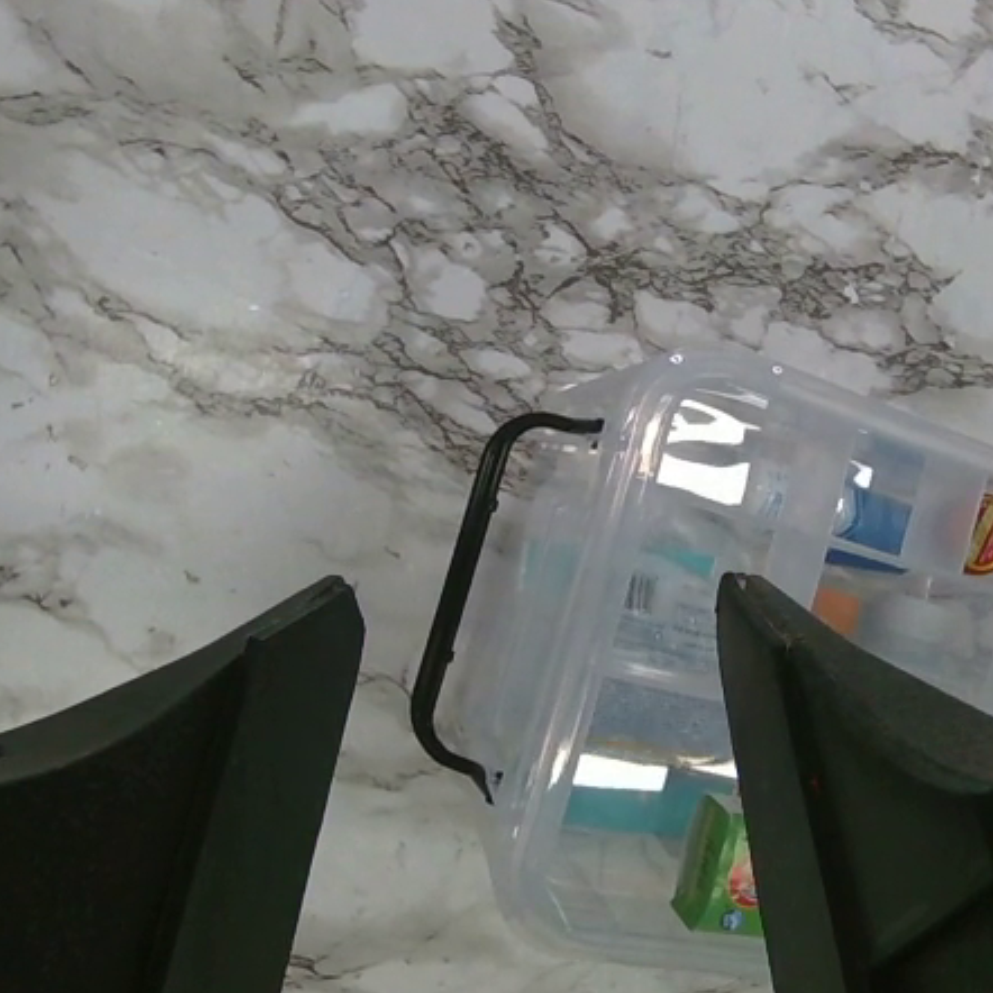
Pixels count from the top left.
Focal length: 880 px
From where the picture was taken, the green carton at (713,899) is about 23.4 cm away.
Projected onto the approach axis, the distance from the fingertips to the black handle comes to 11.2 cm.
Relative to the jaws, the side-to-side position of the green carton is 4.3 cm right.
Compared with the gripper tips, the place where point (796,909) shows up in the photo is lower.
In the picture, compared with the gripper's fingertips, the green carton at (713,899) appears lower.
